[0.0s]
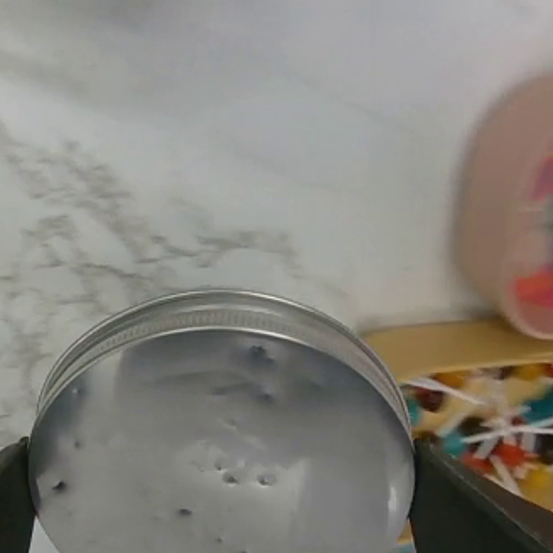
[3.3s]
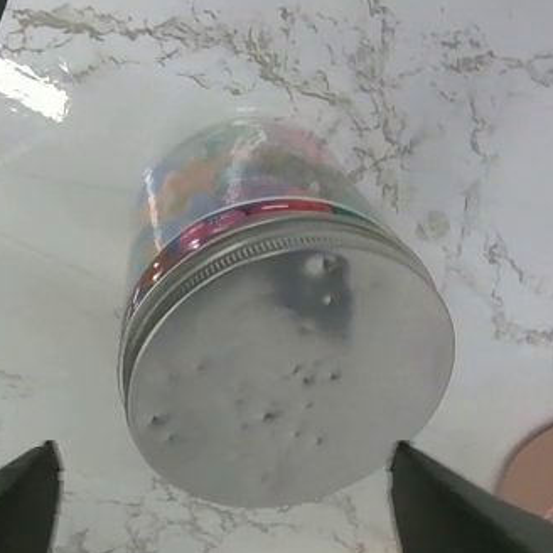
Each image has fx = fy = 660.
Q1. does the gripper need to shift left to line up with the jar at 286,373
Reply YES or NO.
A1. NO

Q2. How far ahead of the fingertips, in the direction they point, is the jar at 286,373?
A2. Looks like 2.3 cm.

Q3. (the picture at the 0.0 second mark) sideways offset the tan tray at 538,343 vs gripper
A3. 13.8 cm right, more or less.

